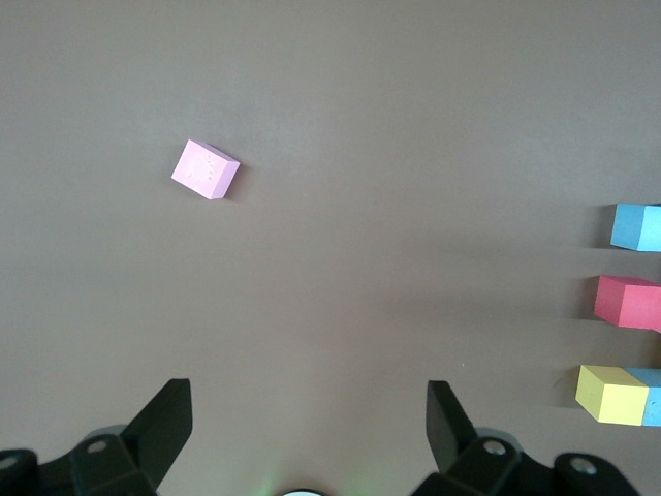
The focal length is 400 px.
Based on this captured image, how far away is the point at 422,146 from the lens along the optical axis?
583 millimetres

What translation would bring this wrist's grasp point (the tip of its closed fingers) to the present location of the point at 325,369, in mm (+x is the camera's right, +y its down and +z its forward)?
(-3, 130, 492)

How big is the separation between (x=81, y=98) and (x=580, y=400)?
0.903m

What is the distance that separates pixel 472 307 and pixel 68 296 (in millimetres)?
660

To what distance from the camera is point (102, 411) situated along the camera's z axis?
697 mm

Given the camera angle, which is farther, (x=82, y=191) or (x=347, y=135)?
(x=82, y=191)

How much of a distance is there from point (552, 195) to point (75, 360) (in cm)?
81.6

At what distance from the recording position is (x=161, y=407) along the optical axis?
0.415ft

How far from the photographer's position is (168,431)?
131mm

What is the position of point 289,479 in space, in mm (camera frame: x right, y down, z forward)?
(-77, 398, 696)

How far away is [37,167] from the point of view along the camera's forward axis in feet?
2.061

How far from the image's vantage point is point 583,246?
1.953 ft

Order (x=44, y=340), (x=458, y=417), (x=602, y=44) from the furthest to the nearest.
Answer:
1. (x=44, y=340)
2. (x=602, y=44)
3. (x=458, y=417)

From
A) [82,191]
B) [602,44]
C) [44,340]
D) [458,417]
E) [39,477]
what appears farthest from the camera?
[44,340]

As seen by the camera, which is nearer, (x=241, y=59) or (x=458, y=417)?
(x=458, y=417)

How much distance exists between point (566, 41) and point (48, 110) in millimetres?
767

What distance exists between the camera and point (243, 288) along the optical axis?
0.641 m

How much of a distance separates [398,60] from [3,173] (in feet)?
2.094

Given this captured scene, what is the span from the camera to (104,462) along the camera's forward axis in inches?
3.86

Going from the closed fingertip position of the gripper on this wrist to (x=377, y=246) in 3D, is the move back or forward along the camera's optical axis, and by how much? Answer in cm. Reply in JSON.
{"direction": "forward", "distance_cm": 45.0}

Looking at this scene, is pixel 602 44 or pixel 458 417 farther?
pixel 602 44

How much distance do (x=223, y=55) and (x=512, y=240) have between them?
50.7 centimetres

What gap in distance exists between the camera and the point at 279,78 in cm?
58.0

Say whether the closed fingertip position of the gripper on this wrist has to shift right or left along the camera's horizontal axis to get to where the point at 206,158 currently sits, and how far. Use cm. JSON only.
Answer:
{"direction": "left", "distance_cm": 16.5}

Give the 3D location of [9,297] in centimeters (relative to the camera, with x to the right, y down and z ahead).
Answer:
(-54.7, 7.6, 67.0)

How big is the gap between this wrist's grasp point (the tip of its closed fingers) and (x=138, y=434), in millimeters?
68

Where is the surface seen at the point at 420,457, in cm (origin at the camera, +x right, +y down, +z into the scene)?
(14.7, 34.6, 67.2)
